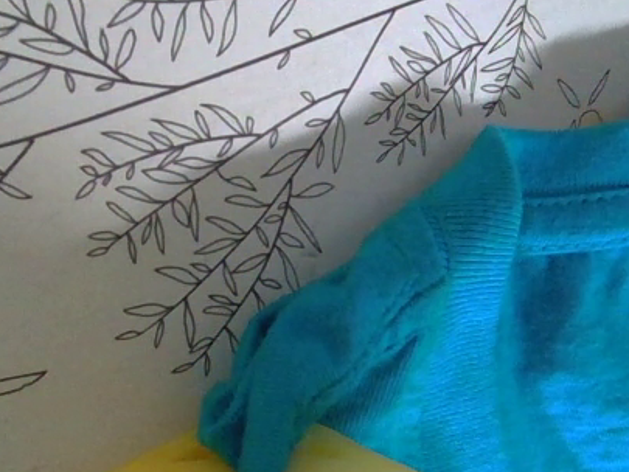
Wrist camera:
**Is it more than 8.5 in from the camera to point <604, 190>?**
no

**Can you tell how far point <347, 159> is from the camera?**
The depth is 4.0 in.

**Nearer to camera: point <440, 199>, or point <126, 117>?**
Should be point <126, 117>.

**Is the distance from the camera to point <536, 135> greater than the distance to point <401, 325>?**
yes

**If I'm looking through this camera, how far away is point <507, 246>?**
About 3.8 in.

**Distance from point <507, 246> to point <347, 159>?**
It comes to 1.1 in.

